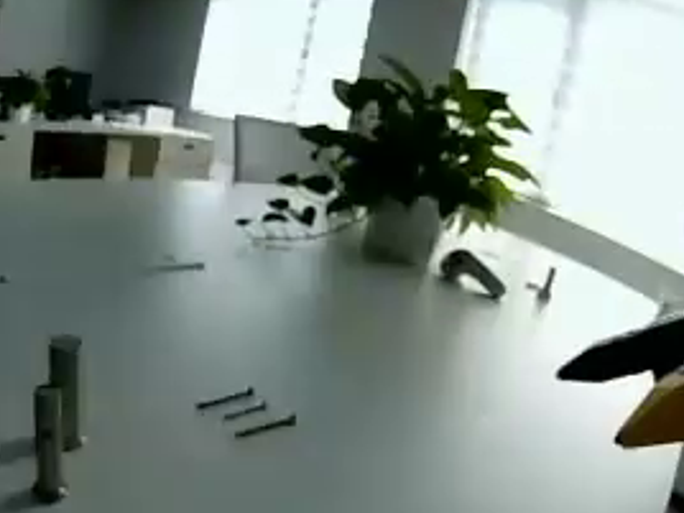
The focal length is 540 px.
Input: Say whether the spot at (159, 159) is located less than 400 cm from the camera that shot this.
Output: Yes.
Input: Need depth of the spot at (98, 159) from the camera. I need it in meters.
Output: 3.499 m.
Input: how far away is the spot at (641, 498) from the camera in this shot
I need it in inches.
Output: 15.3 in.
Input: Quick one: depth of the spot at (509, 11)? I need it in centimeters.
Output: 251.8 cm.
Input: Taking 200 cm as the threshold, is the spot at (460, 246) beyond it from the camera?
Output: No.
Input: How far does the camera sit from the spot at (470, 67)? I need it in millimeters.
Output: 2681 mm.
